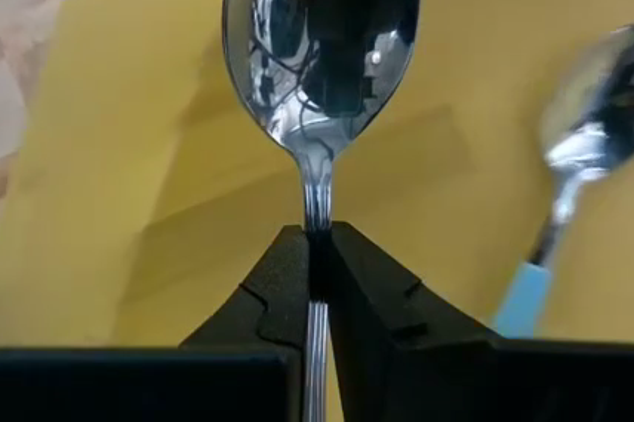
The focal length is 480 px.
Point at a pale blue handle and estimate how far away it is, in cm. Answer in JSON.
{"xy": [522, 308], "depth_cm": 14.2}
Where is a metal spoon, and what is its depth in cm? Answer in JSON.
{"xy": [602, 123], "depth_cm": 12.5}
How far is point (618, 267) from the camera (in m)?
0.137
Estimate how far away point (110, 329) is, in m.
0.172
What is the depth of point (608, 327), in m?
0.139
